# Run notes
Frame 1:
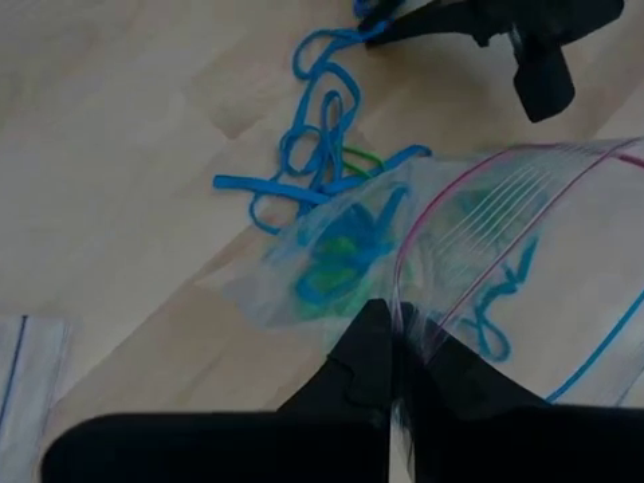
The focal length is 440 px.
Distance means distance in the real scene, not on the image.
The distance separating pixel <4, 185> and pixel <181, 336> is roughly 5 inches.
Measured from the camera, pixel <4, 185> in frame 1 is 9 inches away.
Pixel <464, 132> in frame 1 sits 12 inches from the camera.
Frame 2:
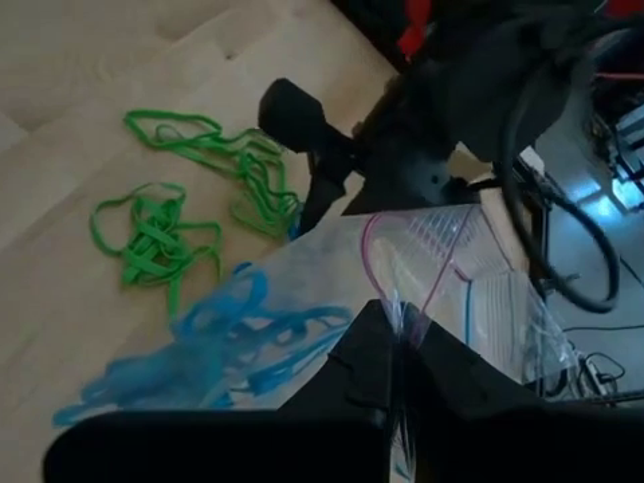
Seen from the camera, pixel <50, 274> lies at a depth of 10 inches.
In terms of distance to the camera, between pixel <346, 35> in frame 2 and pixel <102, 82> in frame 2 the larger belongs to pixel <346, 35> in frame 2.
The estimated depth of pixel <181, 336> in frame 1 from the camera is 10 inches.
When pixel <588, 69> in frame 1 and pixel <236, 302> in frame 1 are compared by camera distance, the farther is pixel <588, 69> in frame 1.
